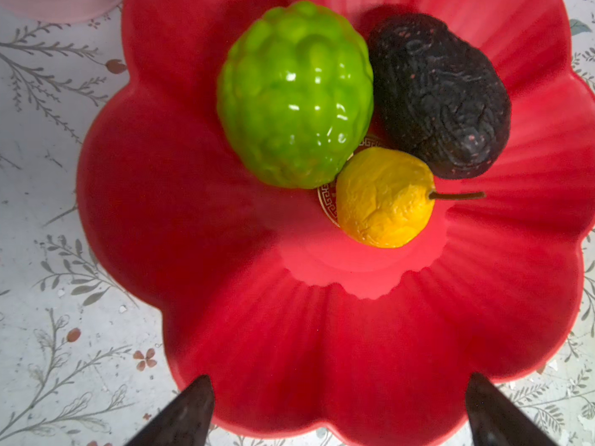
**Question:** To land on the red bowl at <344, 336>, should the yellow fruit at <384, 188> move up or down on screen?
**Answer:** down

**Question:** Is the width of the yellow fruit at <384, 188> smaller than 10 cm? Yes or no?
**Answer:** yes

